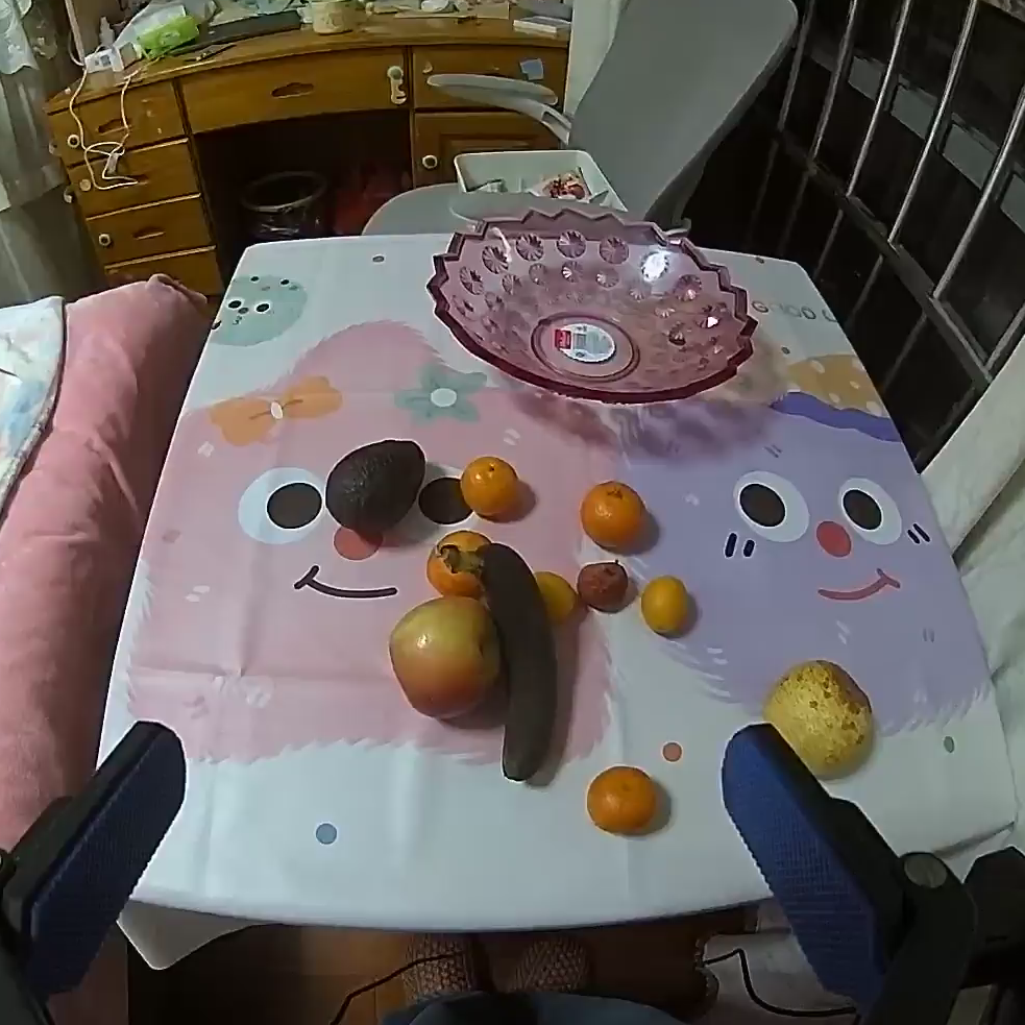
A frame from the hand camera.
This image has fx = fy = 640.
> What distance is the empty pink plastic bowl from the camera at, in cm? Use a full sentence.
The range from the camera to the empty pink plastic bowl is 57.4 centimeters.
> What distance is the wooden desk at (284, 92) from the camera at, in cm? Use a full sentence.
The range from the camera to the wooden desk is 106.8 centimeters.
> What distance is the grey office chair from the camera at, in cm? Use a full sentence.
The range from the camera to the grey office chair is 68.5 centimeters.
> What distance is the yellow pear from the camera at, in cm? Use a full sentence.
The range from the camera to the yellow pear is 31.6 centimeters.
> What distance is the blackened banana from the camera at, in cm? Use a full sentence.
The range from the camera to the blackened banana is 36.3 centimeters.
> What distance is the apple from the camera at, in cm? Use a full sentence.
The range from the camera to the apple is 33.6 centimeters.
